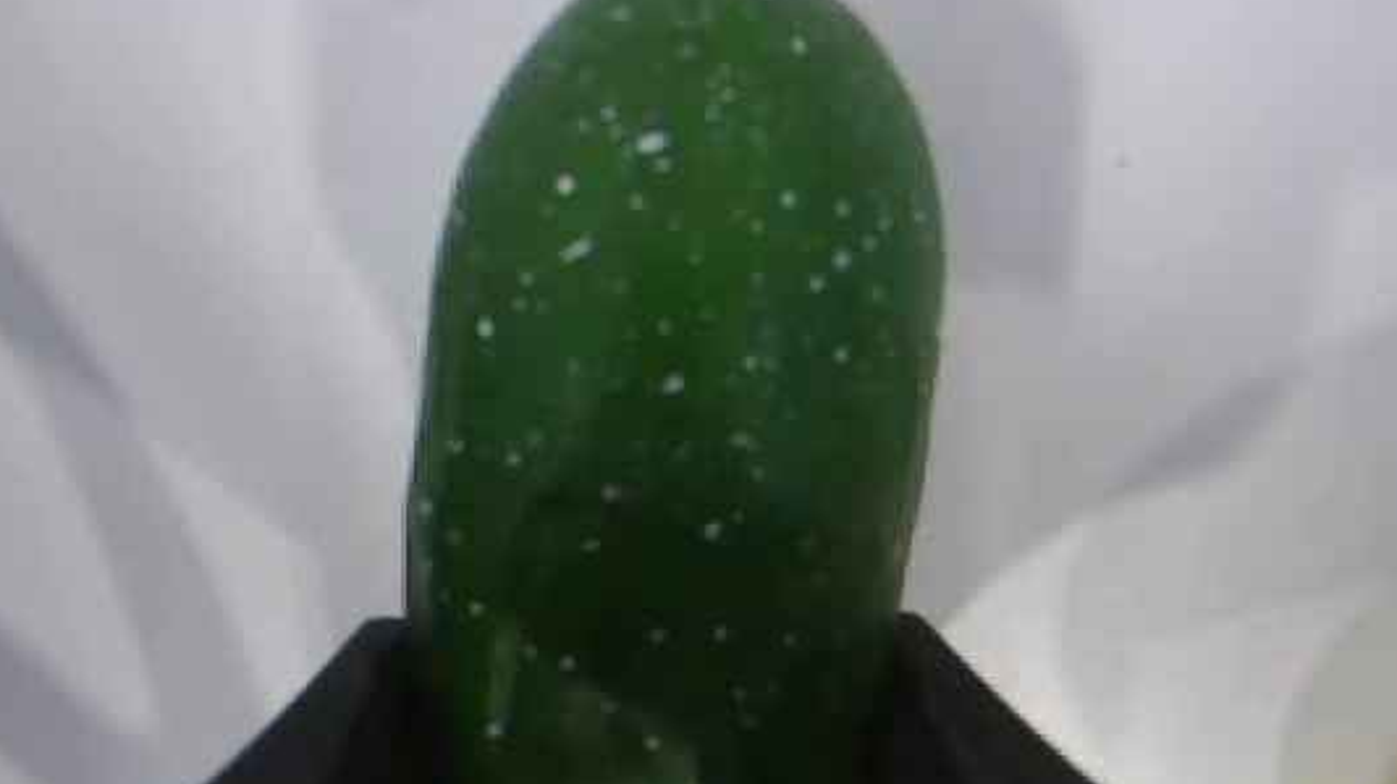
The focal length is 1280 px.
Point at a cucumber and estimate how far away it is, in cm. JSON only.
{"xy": [685, 326], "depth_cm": 8.9}
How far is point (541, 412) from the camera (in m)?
0.093
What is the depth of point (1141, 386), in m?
0.119
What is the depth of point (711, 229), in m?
0.089
